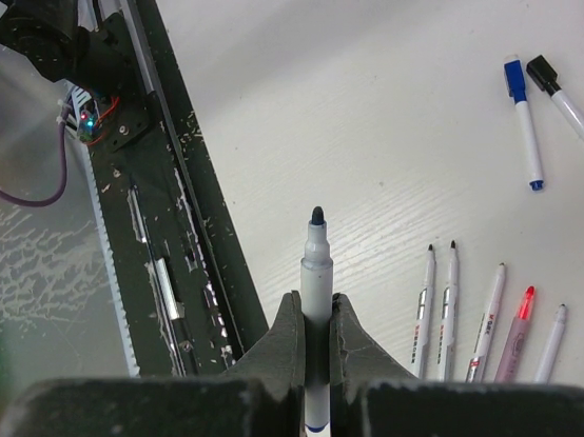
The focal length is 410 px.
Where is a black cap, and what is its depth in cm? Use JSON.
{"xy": [540, 68], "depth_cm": 31.6}
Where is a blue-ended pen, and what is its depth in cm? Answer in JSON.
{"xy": [513, 73], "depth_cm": 32.4}
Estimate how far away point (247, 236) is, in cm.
40.8
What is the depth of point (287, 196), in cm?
39.8
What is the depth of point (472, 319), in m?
0.314
